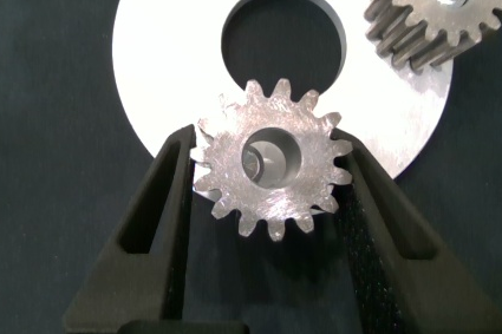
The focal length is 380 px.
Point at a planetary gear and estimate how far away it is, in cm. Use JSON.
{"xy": [240, 195], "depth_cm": 9.7}
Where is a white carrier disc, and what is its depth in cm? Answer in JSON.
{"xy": [158, 47], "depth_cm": 15.3}
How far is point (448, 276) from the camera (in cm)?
7.2
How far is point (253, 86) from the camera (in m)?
0.10
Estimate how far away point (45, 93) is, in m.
0.16
